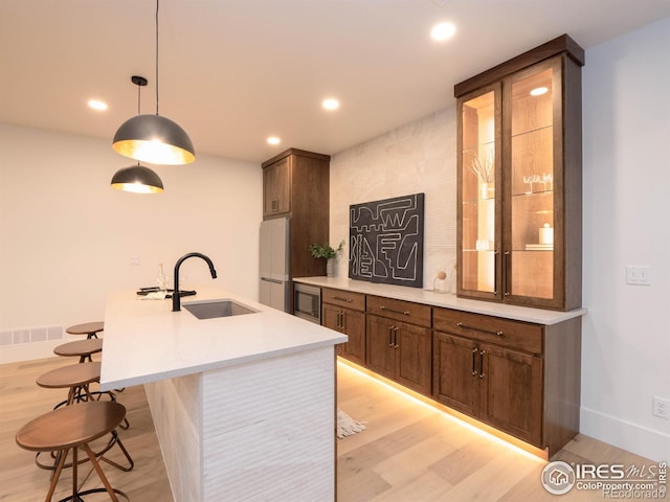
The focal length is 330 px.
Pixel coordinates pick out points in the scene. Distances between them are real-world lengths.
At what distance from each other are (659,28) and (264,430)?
3.17m

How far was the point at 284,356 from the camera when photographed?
139cm

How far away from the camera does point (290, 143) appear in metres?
4.36

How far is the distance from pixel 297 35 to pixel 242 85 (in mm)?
844

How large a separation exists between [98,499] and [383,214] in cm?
333

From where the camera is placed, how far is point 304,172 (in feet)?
15.3

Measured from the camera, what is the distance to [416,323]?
2.77 m

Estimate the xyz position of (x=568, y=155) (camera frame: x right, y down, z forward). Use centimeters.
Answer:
(155, -63, 216)

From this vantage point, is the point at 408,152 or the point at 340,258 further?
the point at 340,258

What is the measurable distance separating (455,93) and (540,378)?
88.5 inches

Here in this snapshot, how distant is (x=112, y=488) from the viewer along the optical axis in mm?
1689

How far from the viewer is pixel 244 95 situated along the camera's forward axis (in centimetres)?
297

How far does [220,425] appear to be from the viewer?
4.04 ft

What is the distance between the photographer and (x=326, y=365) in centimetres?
151

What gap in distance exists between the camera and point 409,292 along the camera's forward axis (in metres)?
3.20

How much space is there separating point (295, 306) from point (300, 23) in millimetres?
3294

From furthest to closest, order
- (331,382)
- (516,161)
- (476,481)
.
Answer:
(516,161) → (476,481) → (331,382)

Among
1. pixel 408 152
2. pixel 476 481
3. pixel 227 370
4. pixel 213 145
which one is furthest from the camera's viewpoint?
pixel 213 145

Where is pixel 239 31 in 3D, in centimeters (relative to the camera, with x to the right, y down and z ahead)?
(-61, -141, 210)

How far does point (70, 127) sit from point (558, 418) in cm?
539

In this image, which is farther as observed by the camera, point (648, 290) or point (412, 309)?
point (412, 309)

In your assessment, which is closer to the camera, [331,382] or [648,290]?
[331,382]

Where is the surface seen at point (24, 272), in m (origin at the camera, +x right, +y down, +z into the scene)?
(-3.59, 0.25, 3.78)
